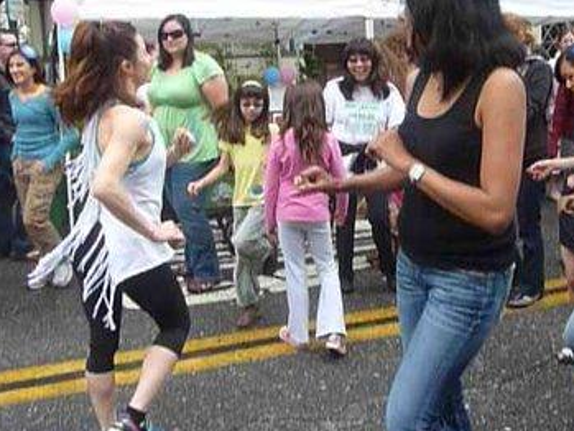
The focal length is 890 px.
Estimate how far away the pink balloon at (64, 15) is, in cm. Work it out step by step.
Edges: (50, 14), (78, 14)
True size ≈ 24.3 cm
Size in the image = 78 - 50 = 28 px
Distance from the camera = focal length * true size / size in the image = 890 * 24.3 / 28 = 772.4 cm
